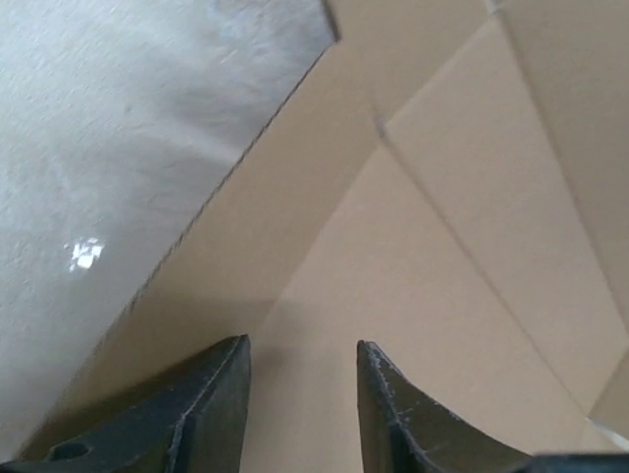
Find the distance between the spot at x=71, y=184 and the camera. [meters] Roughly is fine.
Depth: 0.18 meters.
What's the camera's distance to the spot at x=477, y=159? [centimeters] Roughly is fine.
Roughly 21 centimeters from the viewpoint.
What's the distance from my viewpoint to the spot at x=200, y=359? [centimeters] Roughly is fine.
Its depth is about 14 centimeters.
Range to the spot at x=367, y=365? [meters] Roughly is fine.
Roughly 0.12 meters.
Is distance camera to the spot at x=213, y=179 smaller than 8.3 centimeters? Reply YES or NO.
NO
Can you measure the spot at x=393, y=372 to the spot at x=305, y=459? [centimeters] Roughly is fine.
approx 9 centimeters
